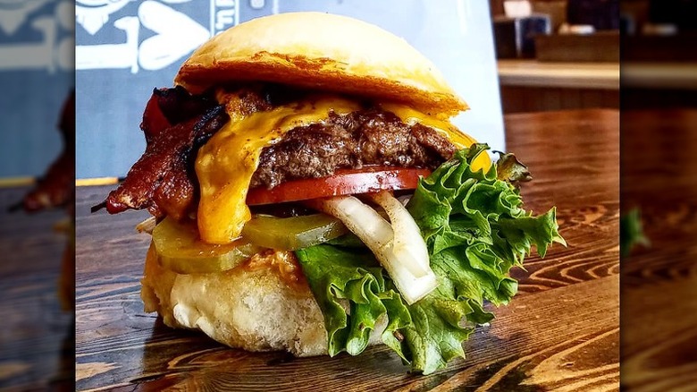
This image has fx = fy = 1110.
Next, the distance between the top bun at column 322, row 61 and the green curly lettuce at column 457, row 257. -> Straight line: 9.3 cm.
Please tell me the depth of the top bun at column 322, row 61 as seen from the camera. -> Estimated at 42.5 cm.
Checking: how far is the burger at column 325, row 195 from the melted cheese at column 249, row 143? -> I'd say 3.6 cm.
How wide must the gripper open to fit around the burger? -> I'd say 16.4 cm.
How much does the top bun at column 322, row 61 measure along its longest side? -> 10.9 cm.
